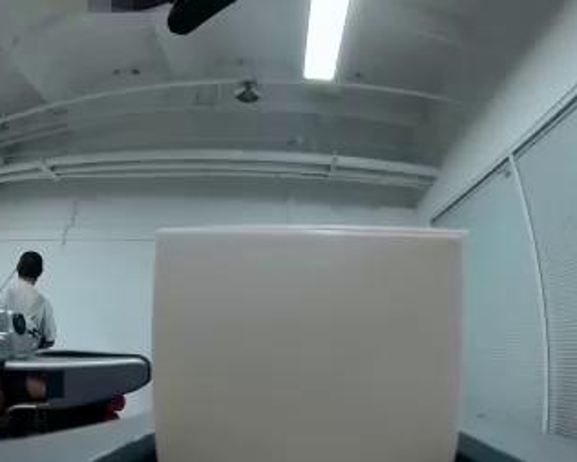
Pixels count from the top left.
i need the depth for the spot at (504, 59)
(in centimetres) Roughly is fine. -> Somewhere near 146 centimetres.
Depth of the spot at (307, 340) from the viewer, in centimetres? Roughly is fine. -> Approximately 7 centimetres.
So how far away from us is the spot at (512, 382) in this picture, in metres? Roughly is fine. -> Maybe 1.20 metres.
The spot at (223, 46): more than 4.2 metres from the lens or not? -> No.
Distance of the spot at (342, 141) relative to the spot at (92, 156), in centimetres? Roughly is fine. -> approx 251 centimetres
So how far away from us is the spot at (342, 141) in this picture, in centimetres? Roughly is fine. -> It's 289 centimetres away.
